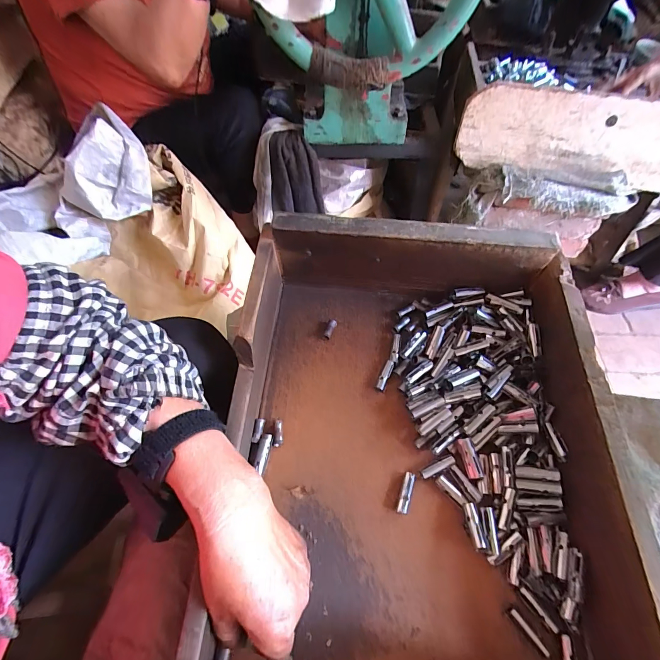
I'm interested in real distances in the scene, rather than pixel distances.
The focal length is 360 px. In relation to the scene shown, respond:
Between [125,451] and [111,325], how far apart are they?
108 mm

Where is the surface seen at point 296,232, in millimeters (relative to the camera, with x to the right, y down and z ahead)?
(-35, -102, 376)

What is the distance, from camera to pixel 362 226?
0.372 meters

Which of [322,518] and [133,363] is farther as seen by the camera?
[322,518]

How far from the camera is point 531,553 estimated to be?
0.319m

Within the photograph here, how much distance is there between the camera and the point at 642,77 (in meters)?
0.758

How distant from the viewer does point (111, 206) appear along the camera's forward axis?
60.5 centimetres

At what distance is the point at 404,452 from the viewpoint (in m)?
0.367

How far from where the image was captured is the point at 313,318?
44.5 centimetres

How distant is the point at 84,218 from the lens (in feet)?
2.039

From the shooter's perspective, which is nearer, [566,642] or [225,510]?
[225,510]

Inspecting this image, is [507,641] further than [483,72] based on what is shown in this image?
No

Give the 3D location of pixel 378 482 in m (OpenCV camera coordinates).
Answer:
(0.048, 0.151, 0.353)

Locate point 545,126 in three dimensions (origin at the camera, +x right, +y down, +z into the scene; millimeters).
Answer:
(394, -371, 653)

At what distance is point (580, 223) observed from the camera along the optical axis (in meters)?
0.744

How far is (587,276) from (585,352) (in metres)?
0.910

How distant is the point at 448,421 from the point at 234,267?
1.699 ft

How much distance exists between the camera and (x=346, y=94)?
658 mm

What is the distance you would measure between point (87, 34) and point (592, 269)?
1318mm

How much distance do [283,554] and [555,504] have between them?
0.793ft

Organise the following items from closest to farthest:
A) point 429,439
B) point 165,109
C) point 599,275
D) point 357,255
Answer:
point 429,439, point 357,255, point 165,109, point 599,275

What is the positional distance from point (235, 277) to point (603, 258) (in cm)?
99.3

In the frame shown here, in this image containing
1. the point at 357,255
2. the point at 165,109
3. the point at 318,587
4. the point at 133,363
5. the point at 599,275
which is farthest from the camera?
the point at 599,275
